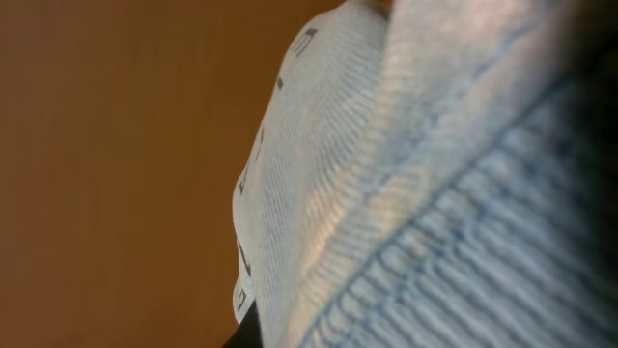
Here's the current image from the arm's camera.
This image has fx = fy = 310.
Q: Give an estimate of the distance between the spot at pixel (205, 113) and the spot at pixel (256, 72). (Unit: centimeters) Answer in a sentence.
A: The actual distance between the spot at pixel (205, 113) and the spot at pixel (256, 72) is close to 7.0 centimeters.
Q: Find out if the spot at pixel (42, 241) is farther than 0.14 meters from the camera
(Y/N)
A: Y.
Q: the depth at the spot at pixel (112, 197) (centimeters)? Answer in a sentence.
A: Relative to the camera, the spot at pixel (112, 197) sits at a depth of 31.6 centimeters.
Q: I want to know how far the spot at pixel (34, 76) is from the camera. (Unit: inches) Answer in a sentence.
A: The spot at pixel (34, 76) appears at a camera distance of 9.2 inches.
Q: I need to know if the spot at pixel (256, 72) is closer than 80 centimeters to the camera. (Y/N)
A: Y.
